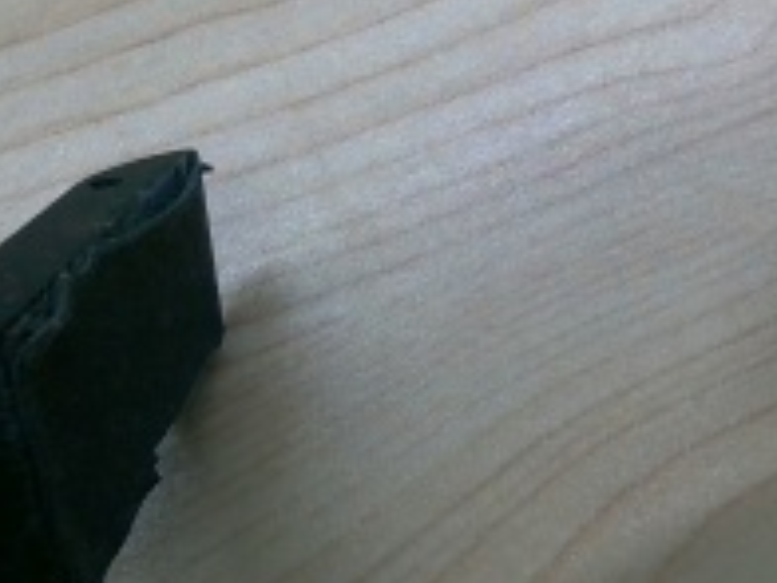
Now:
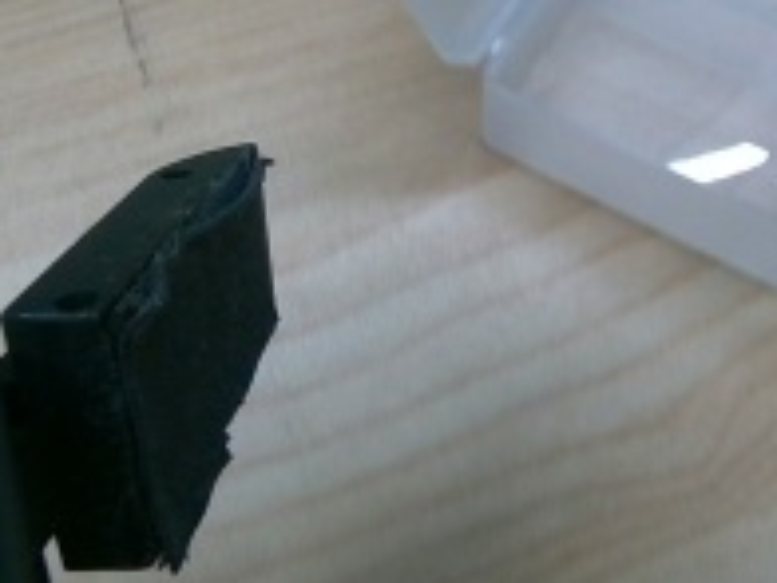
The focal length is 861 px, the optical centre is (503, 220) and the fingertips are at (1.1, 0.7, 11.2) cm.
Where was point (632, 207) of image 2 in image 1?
out of view
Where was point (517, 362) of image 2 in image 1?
out of view
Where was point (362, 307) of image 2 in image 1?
out of view
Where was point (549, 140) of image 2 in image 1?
out of view
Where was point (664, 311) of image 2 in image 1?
out of view
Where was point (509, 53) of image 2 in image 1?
out of view
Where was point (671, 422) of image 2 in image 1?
[713, 12]
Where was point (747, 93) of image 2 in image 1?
out of view
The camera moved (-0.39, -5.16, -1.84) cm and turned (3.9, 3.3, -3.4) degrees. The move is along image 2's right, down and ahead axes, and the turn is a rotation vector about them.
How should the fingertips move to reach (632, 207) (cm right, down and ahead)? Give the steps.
Same point in image 1: out of view, so can't triangulate
Estimated depth ≈ 15.7 cm
Right of the camera = (x − centre x) × depth ÷ focal length = (632 − 503) × 15.7 ÷ 861 = 2.4 cm
Down from the camera = (y − centre y) × depth ÷ focal length = (207 − 220) × 15.7 ÷ 861 = -0.2 cm
From the fingertips = (right, down, depth) − fingertips = (2.4, -0.2, 15.7) − (1.1, 0.7, 11.2) = (1.3, -0.9, 4.5) cm
Between the fingers? no
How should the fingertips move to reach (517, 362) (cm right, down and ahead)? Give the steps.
Same point in image 1: out of view, so can't triangulate
Estimated depth ≈ 14.2 cm
Right of the camera = (x − centre x) × depth ÷ focal length = (517 − 503) × 14.2 ÷ 861 = 0.2 cm
Down from the camera = (y − centre y) × depth ÷ focal length = (362 − 220) × 14.2 ÷ 861 = 2.3 cm
From the fingertips = (right, down, depth) − fingertips = (0.2, 2.3, 14.2) − (1.1, 0.7, 11.2) = (-0.9, 1.6, 3.0) cm
Between the fingers? no
